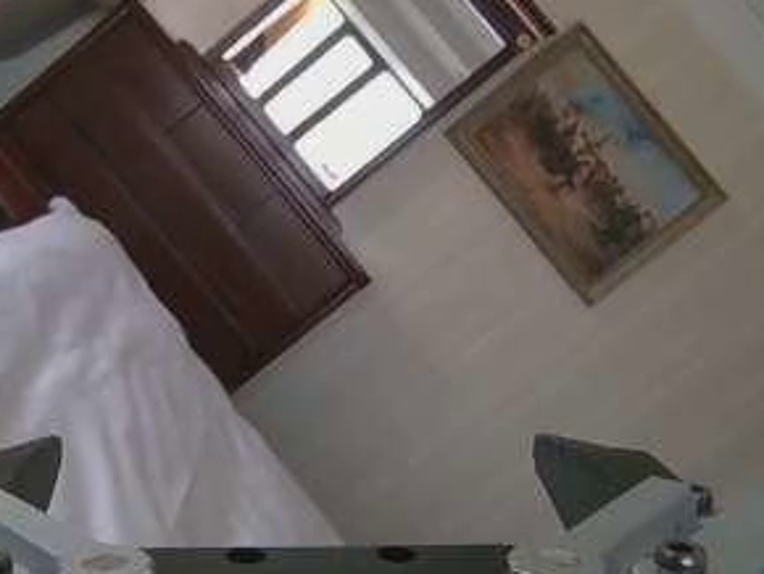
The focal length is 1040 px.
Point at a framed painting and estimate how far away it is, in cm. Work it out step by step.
Position in the image: (570, 146)
Edge pixels: (511, 75), (658, 251)
Apparent span = √((658 - 511)² + (251 - 75)²) = 229 px
True span ≈ 81.2 cm
Distance = focal length · true span / apparent span = 1040 · 81.2 / 229 = 368.8 cm
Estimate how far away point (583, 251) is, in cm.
367.5
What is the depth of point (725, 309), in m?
3.666
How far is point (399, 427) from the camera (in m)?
3.749
